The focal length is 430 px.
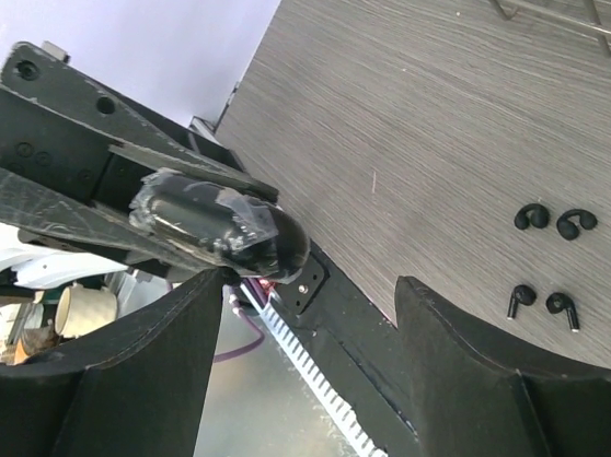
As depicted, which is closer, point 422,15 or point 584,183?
point 584,183

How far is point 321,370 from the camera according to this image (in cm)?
47.6

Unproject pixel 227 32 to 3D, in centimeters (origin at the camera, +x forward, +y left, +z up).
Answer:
(68.0, 12.3, 31.0)

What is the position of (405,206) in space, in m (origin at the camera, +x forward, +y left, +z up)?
(0.434, -0.102, 0.023)

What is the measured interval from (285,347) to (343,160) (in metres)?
0.235

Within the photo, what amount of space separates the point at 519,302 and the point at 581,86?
0.181 meters

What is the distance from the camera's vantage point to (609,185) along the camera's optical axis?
12.46 inches

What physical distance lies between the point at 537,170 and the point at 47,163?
1.143ft

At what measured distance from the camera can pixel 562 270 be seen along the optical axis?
0.330 meters

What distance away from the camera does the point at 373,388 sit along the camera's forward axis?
1.404 ft

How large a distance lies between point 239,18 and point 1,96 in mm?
570

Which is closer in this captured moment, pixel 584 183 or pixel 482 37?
pixel 584 183

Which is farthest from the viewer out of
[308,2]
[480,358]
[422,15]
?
[308,2]

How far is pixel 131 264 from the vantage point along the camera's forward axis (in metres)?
0.204

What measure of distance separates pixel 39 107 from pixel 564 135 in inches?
14.23

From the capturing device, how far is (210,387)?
0.608 meters

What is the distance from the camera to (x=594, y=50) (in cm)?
33.6

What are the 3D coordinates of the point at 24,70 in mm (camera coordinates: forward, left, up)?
(171, 111, 63)

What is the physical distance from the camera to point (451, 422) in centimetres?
8.7

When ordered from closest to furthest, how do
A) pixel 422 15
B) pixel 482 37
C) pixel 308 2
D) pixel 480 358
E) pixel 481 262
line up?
pixel 480 358 → pixel 481 262 → pixel 482 37 → pixel 422 15 → pixel 308 2

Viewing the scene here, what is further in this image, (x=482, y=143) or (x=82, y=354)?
(x=482, y=143)

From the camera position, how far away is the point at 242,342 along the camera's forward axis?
1.888 ft

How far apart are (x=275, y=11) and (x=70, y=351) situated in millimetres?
651
